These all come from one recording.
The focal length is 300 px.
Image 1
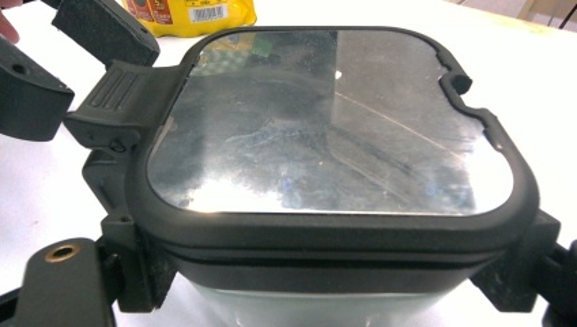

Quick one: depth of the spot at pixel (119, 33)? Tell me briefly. Around 12.0 cm.
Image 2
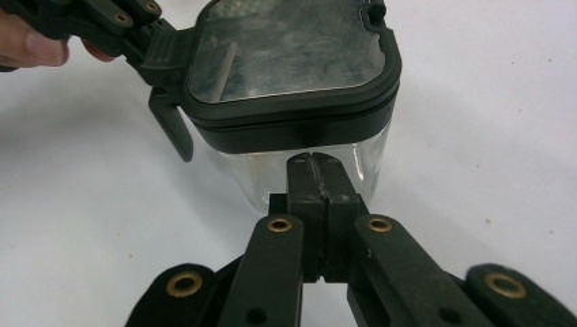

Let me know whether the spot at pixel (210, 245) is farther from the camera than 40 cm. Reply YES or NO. NO
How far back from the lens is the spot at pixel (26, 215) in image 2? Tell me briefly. Maybe 19.3 cm.
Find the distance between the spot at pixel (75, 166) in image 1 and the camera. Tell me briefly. Roughly 17.1 cm.
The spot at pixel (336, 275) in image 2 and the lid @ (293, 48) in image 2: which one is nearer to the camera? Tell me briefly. The spot at pixel (336, 275) in image 2 is in front.
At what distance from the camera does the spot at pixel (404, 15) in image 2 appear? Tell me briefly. Somewhere near 23.5 cm.
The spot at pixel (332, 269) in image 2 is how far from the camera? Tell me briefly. It's about 8.0 cm away.
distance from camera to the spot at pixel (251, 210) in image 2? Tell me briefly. It's about 16.9 cm away.
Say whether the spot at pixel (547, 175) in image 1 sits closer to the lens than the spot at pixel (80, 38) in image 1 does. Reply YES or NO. NO
